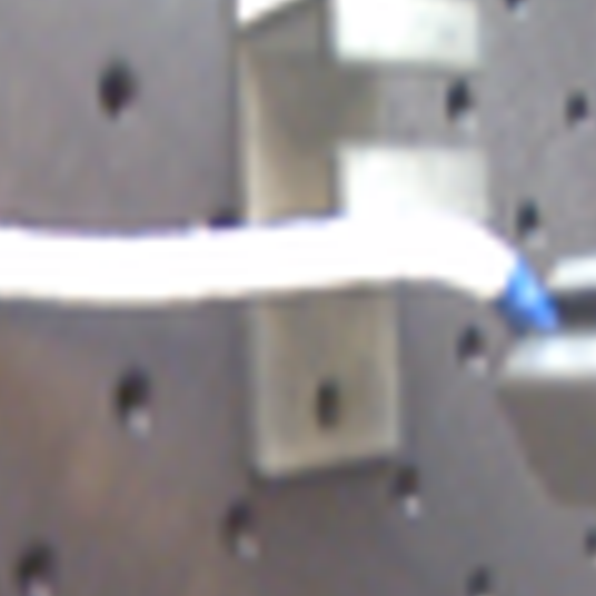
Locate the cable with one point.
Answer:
[34, 253]

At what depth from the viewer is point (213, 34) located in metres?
0.164

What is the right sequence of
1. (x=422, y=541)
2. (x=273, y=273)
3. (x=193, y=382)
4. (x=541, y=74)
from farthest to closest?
(x=541, y=74) > (x=422, y=541) > (x=193, y=382) > (x=273, y=273)

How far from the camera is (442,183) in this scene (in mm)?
153

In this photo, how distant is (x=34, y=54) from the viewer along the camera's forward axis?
0.484 ft

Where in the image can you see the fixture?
[332,84]

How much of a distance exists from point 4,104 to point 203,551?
0.196 ft

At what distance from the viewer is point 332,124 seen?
6.67 inches

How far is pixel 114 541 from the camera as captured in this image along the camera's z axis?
15.3 cm

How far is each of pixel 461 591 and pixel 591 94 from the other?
3.33 inches

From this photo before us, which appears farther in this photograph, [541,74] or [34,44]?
[541,74]

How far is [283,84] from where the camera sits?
0.165 m

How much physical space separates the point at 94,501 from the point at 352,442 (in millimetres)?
45

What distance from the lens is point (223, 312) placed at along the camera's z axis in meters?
0.164

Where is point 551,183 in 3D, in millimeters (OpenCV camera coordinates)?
(51, -18, 208)

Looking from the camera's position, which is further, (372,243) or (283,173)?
(283,173)

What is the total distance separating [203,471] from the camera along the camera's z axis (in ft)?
0.529

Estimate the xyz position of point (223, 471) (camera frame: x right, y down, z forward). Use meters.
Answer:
(-0.012, 0.021, 0.163)

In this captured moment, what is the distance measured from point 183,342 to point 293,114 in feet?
0.106
